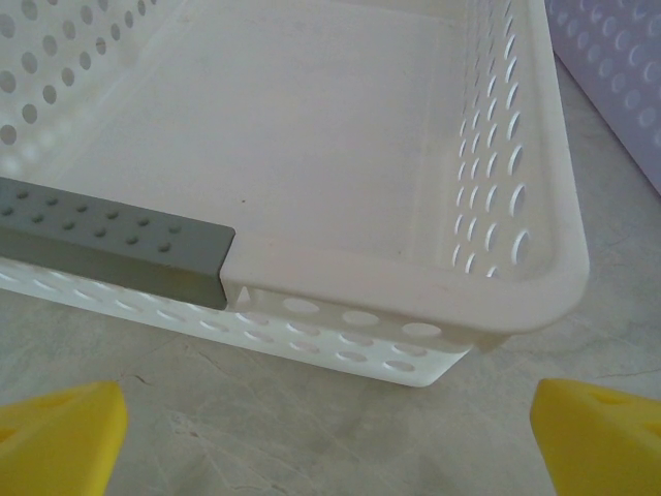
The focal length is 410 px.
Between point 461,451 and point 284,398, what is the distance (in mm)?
60

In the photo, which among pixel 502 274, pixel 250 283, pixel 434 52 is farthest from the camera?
pixel 434 52

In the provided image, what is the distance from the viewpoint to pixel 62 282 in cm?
12.6

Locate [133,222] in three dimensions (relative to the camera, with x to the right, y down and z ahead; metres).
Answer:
(-0.035, -0.005, 0.075)

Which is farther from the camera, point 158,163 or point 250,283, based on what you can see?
point 158,163

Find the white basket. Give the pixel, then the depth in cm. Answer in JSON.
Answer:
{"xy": [413, 280], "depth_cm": 7.0}

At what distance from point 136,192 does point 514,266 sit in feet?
0.525

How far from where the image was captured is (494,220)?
116mm

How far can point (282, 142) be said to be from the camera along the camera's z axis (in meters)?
0.208

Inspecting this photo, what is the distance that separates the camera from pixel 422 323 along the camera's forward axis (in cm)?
7.3

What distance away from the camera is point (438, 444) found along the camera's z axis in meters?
0.131

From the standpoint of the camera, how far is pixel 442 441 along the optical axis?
0.434 ft

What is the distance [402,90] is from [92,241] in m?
0.207

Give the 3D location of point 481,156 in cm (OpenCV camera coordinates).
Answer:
(5.8, -3.4, 14.8)

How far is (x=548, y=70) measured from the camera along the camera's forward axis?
4.41 inches

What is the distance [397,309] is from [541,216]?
0.143ft

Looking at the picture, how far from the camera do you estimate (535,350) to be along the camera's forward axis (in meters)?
0.151

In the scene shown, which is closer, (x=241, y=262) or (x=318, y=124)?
(x=241, y=262)
